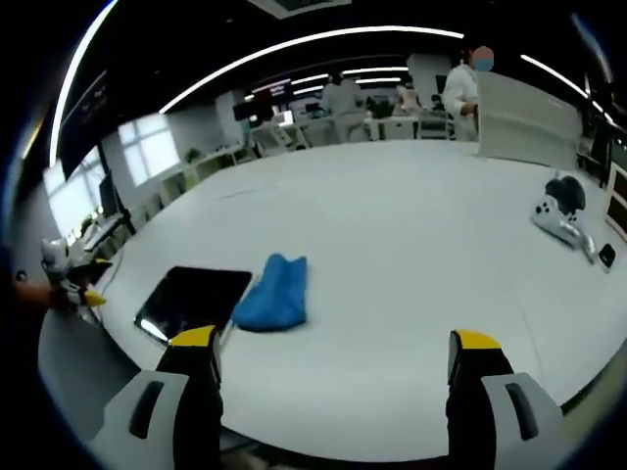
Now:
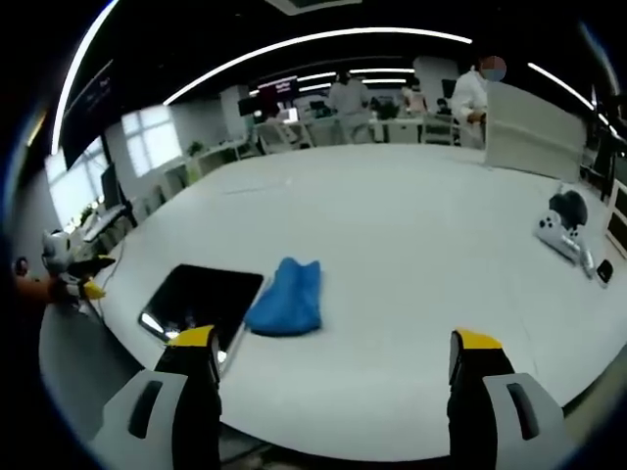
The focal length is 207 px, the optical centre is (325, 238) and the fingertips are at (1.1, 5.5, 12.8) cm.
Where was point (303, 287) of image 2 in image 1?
[290, 282]
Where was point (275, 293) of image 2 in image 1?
[262, 289]
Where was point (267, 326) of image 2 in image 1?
[254, 322]
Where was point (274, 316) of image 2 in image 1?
[261, 312]
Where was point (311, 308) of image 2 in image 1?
[296, 303]
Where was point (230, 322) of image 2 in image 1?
[219, 320]
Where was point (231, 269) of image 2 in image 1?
[222, 268]
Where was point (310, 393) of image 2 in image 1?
[295, 389]
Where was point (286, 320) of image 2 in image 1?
[272, 315]
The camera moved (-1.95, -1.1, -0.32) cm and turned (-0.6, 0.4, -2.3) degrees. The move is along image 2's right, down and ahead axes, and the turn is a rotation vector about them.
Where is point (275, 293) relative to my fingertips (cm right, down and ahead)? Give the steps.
In image 1: (262, 289)
Lens distortion: too large to triangulate
Depth by eye: about 23.8 cm
Right of the camera: about -5.9 cm
Down from the camera: about 6.6 cm
From the fingertips = (right, down, depth) - fingertips = (-5.9, 6.6, 23.8) - (1.1, 5.5, 12.8) = (-7.0, 1.1, 11.0) cm
Between the fingers? no
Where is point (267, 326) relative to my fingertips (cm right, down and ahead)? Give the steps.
In image 1: (254, 322)
Lens distortion: too large to triangulate
Depth by eye: about 20.7 cm
Right of the camera: about -6.3 cm
Down from the camera: about 9.7 cm
From the fingertips = (right, down, depth) - fingertips = (-6.3, 9.7, 20.7) - (1.1, 5.5, 12.8) = (-7.4, 4.2, 7.9) cm
Between the fingers? no
